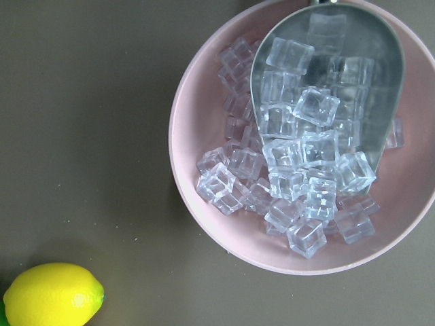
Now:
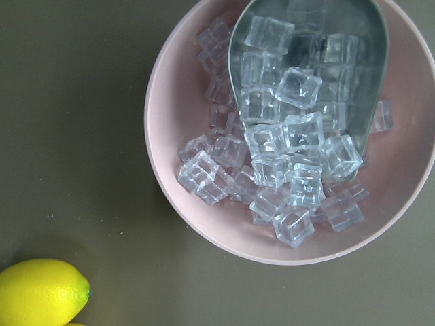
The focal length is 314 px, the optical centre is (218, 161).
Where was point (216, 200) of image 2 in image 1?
[231, 210]
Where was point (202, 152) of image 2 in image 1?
[220, 164]
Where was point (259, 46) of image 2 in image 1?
[280, 67]
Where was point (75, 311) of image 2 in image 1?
[89, 315]
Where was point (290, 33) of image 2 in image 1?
[310, 55]
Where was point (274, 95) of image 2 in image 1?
[292, 112]
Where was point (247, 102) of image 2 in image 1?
[266, 118]
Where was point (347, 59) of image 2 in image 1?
[364, 80]
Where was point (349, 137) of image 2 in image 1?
[362, 154]
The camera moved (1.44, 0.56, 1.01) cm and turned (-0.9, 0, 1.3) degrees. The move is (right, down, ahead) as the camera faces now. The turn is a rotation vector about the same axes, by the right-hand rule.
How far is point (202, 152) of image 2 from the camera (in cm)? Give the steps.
Same point in image 1: (220, 164)
Lens distortion: small
Corrected for the turn = (220, 164) rotated by (0.9, 0, -1.3) degrees = (220, 159)
Shift in x = 220 − 202 = 18 px
Pixels from centre = 220 − 218 = 2 px
Depth = (focal length × move right − pixels from centre × move ahead) ÷ shift = (314 × 1.44 − 2 × 1.01) ÷ 18 = (452.16 − 2.02) ÷ 18 = 450.14 ÷ 18 = 25.0 cm
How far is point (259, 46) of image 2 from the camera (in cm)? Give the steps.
Same point in image 1: (280, 67)
Lens distortion: small
Corrected for the turn = (280, 67) rotated by (0.9, 0, -1.3) degrees = (278, 60)
Shift in x = 278 − 259 = 19 px
Pixels from centre = 278 − 218 = 60 px
Depth = (focal length × move right − pixels from centre × move ahead) ÷ shift = (314 × 1.44 − 60 × 1.01) ÷ 19 = (452.16 − 60.6) ÷ 19 = 391.56 ÷ 19 = 20.6 cm
